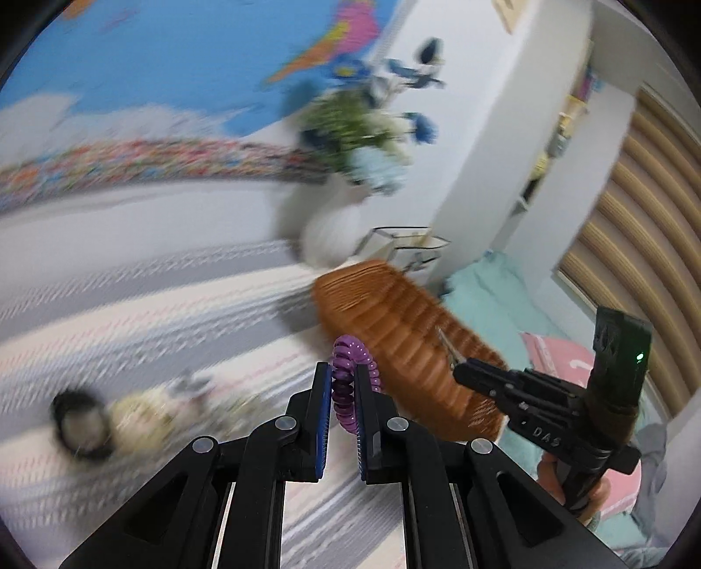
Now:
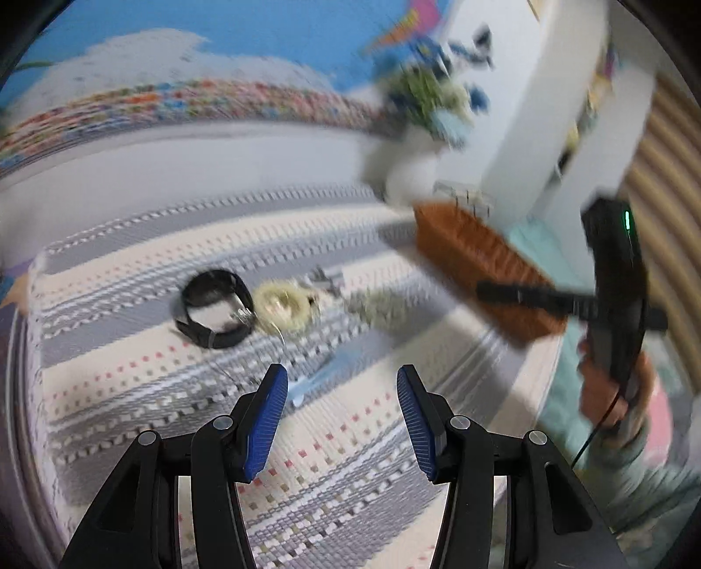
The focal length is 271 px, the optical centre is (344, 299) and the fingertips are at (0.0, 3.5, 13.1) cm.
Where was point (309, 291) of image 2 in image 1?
[167, 407]
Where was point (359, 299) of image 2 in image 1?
[225, 413]
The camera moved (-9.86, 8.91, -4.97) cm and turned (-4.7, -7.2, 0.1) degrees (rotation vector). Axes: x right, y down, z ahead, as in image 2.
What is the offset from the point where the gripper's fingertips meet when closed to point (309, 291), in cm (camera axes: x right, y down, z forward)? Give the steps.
Match in image 1: (167, 407)
Lens distortion: too large to triangulate
Estimated depth ≈ 28.1 cm
Right of the camera = (x - centre x) * depth / focal length = (309 - 344) * 28.1 / 271 = -3.6 cm
Down from the camera = (y - centre y) * depth / focal length = (291 - 299) * 28.1 / 271 = -0.8 cm
Offset = (right, down, depth) - fingertips = (-3.6, -0.8, 28.1) - (0.0, 3.5, 13.1) = (-3.6, -4.3, 15.0) cm
Would the fingertips close on that exact spot? no
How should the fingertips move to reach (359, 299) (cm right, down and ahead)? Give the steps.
Match in image 1: (225, 413)
Lens distortion: too large to triangulate
Estimated depth ≈ 29.4 cm
Right of the camera = (x - centre x) * depth / focal length = (359 - 344) * 29.4 / 271 = 1.6 cm
Down from the camera = (y - centre y) * depth / focal length = (299 - 299) * 29.4 / 271 = 0.0 cm
Offset = (right, down, depth) - fingertips = (1.6, 0.0, 29.4) - (0.0, 3.5, 13.1) = (1.6, -3.5, 16.3) cm
Would the fingertips close on that exact spot? no
